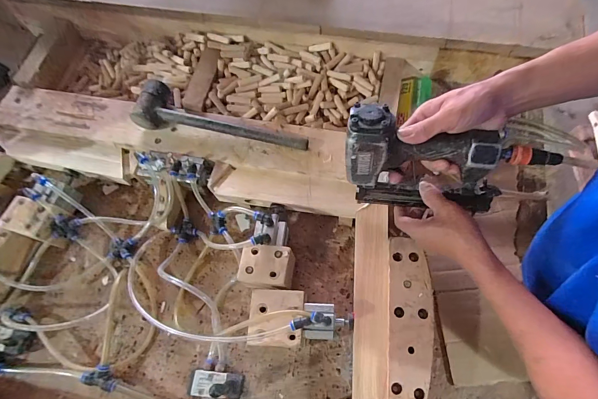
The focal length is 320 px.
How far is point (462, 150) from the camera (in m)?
0.418
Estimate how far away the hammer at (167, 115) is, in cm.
59.3
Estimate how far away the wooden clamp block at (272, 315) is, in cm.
47.9
